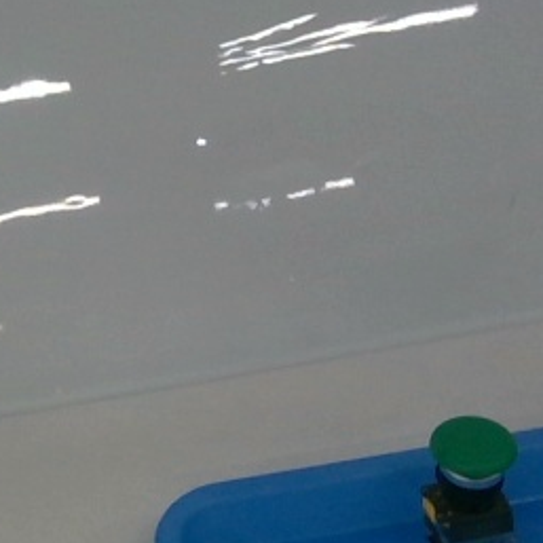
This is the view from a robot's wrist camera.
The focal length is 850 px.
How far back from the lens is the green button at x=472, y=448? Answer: Around 0.388 metres.
